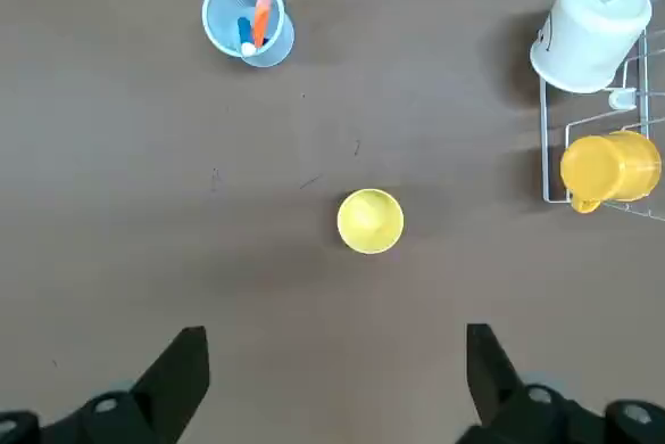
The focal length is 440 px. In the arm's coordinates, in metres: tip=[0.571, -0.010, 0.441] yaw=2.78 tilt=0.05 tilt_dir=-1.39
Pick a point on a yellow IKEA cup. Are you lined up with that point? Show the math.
Yellow IKEA cup: pixel (370, 222)
Going straight down, the gripper lands at: (367, 193)
Gap right in the image ≈ 0.002 m
Gap up in the image ≈ -0.039 m
Image right, in the arm's axes = (cos(yaw), sin(yaw)) = (cos(2.78), sin(2.78)) = (-0.935, 0.354)
Image up, in the arm's axes = (-sin(yaw), cos(yaw)) = (-0.354, -0.935)
Move = gap right · image right + gap up · image up = 0.002 · (-0.935, 0.354) + (-0.039) · (-0.354, -0.935) = (0.012, 0.037) m
Target = tip + move = (0.571, -0.010) + (0.012, 0.037) = (0.583, 0.027) m
Length of the move = √(0.012² + 0.037²) = 0.039 m
Lined up (within 0.02 m)? 0.039 ≥ 0.02, so no
